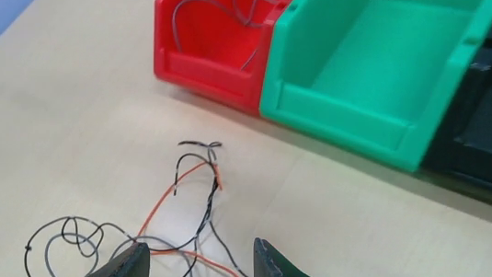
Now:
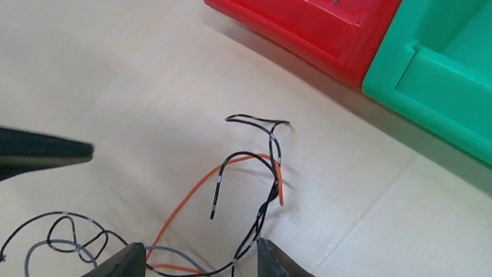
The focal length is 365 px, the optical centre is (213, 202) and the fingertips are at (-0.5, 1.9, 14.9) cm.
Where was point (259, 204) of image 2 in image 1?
[207, 195]
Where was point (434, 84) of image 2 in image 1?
[297, 101]
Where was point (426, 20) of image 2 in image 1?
[284, 68]
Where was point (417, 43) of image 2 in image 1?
[283, 81]
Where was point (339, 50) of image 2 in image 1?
[242, 92]
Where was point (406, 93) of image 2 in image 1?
[284, 109]
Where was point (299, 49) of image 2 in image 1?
[219, 96]
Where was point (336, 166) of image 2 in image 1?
[254, 165]
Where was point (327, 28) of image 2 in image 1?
[234, 81]
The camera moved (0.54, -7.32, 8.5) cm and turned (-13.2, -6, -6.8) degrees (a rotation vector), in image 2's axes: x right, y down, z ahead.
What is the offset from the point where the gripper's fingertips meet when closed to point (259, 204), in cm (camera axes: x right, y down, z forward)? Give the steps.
In image 1: (207, 195)
Lens distortion: small
Without the rotation = (207, 195) rotated by (13.2, 6, 6.8) degrees = (252, 111)
Shift in y = 111 - 204 = -93 px
Pixels from centre = 111 - 202 = -91 px
Depth = (focal length · move down - pixels from centre · move ahead) / shift = (365 · (-7.32) - (-91) · 8.5) / (-93) = (-2671.8 - (-773.5)) / (-93) = -1898.3 / (-93) = 20.4 cm
Right of the camera = (x - centre x) · depth / focal length = (259 - 213) · 20.4 / 365 = 2.6 cm
Down from the camera = (y - centre y) · depth / focal length = (204 - 202) · 20.4 / 365 = 0.1 cm
From the fingertips = (right, down, depth) - fingertips = (2.6, 0.1, 20.4) - (-0.5, 1.9, 14.9) = (3.1, -1.8, 5.5) cm
If I closed now, would that point be between the fingertips? no
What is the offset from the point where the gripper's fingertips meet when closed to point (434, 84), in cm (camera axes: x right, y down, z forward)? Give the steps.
In image 1: (297, 101)
Lens distortion: small
Without the rotation = (297, 101) rotated by (13.2, 6, 6.8) degrees = (367, 12)
Shift in y = 12 - 84 = -72 px
Pixels from centre = 12 - 202 = -190 px
Depth = (focal length · move down - pixels from centre · move ahead) / shift = (365 · (-7.32) - (-190) · 8.5) / (-72) = (-2671.8 - (-1615)) / (-72) = -1056.8 / (-72) = 14.7 cm
Right of the camera ≈ 9.1 cm
Down from the camera ≈ -4.8 cm
From the fingertips = (right, down, depth) - fingertips = (9.1, -4.8, 14.7) - (-0.5, 1.9, 14.9) = (9.6, -6.7, -0.2) cm
If I closed now, would that point be between the fingertips? no
